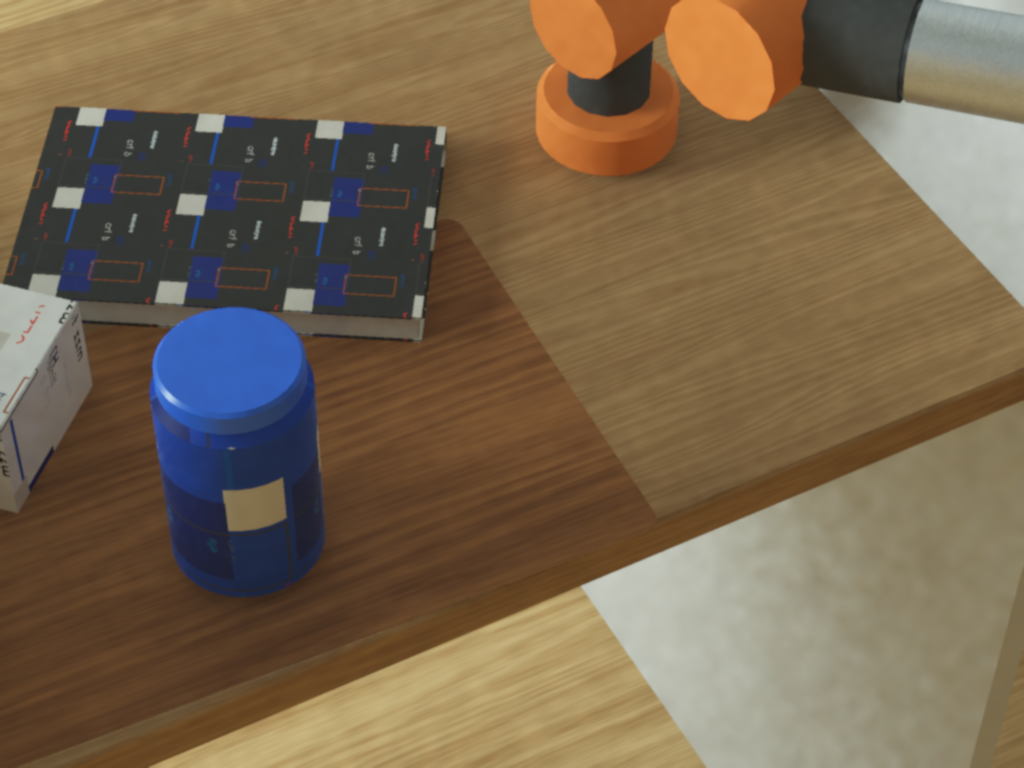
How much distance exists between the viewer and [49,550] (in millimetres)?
1262

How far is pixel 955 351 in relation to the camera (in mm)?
1366

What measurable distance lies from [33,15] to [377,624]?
174.0cm

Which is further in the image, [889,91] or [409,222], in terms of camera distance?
[409,222]

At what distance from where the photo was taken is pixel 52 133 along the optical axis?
1453 mm

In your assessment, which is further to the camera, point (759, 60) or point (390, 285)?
point (390, 285)

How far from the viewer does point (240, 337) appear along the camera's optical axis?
1173 millimetres

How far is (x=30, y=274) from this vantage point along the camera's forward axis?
1372 millimetres

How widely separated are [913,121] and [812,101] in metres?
0.097

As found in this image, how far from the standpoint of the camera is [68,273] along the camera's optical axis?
54.07 inches

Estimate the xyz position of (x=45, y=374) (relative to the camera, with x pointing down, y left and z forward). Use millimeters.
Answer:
(-5, 244, 1271)

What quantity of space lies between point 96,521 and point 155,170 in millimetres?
253

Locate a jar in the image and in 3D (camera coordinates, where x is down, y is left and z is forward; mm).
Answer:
(239, 451), at (32, 129, 1153)

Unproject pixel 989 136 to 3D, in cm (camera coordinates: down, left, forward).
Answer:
(-13.9, -26.8, 136.1)

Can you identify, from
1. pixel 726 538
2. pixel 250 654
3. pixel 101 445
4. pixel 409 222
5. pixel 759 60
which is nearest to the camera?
pixel 759 60

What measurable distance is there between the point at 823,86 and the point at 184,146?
0.457 meters

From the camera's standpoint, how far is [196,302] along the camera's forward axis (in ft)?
4.458

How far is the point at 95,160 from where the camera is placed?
1.438m
